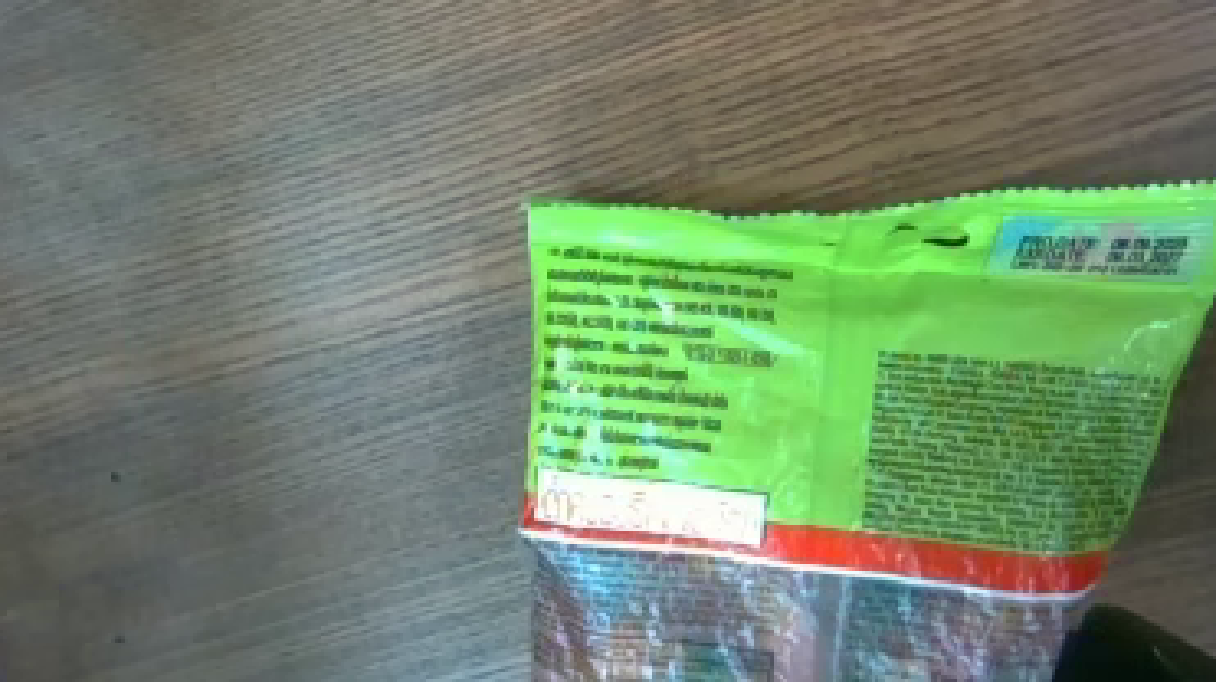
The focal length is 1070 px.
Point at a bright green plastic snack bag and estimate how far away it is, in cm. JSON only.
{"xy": [853, 391], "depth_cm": 22.1}
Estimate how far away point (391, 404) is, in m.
0.27
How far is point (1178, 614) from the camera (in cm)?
24.5
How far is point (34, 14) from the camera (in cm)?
26.5
